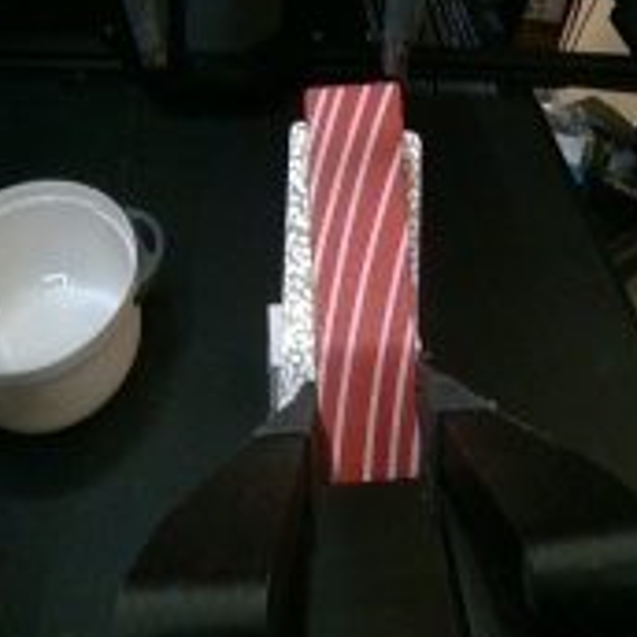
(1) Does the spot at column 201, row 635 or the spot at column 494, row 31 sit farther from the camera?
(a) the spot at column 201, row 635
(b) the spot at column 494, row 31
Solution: (b) the spot at column 494, row 31
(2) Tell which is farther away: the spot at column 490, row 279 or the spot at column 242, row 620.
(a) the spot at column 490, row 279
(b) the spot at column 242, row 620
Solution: (a) the spot at column 490, row 279
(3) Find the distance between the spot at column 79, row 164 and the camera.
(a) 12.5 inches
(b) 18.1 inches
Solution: (b) 18.1 inches
